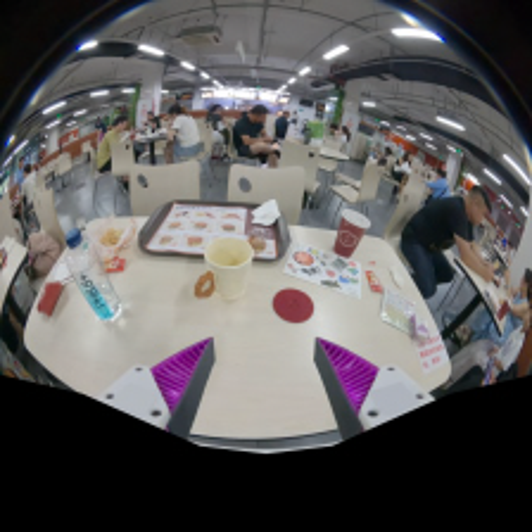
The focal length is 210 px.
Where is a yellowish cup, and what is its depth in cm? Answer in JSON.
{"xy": [226, 255], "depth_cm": 42.8}
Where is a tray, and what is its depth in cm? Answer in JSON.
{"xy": [279, 229], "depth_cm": 60.4}
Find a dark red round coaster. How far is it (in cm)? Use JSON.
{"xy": [290, 305], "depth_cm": 43.7}
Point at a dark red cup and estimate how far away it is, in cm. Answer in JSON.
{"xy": [352, 226], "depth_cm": 51.7}
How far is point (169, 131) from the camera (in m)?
1.922
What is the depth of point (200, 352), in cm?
11.8
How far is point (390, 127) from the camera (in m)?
5.155
